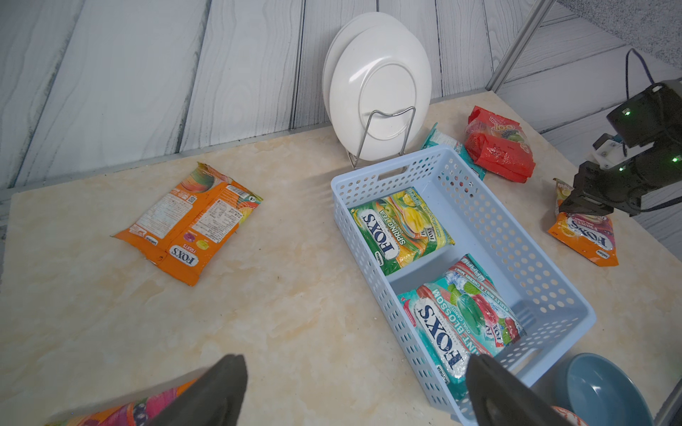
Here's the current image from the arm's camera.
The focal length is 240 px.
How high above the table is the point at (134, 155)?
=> approximately 0.0 centimetres
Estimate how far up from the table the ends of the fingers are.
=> approximately 25.1 centimetres
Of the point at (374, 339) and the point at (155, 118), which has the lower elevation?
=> the point at (374, 339)
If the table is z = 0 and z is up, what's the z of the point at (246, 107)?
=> approximately 5.0 centimetres
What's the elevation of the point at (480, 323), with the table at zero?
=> approximately 4.8 centimetres
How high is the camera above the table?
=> approximately 35.7 centimetres
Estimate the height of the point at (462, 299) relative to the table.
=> approximately 4.4 centimetres
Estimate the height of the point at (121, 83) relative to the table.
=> approximately 11.2 centimetres
